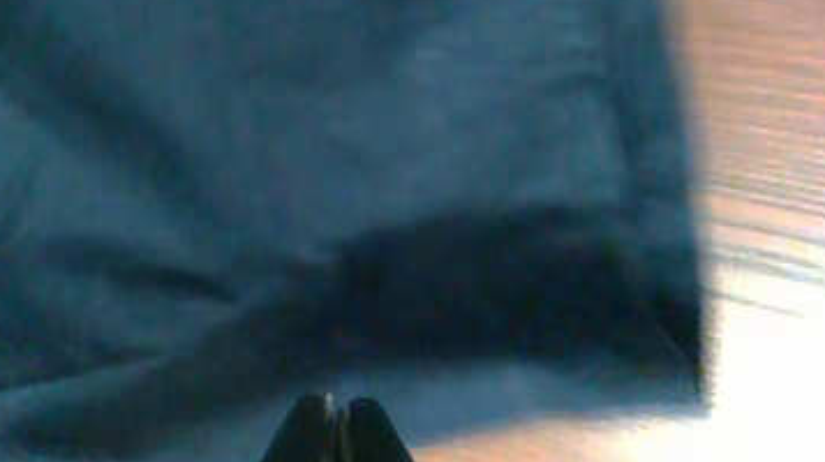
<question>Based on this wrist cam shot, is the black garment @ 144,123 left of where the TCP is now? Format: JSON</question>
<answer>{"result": true}</answer>
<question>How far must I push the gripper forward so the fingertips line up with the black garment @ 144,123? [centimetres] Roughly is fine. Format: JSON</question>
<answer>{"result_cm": 16}</answer>
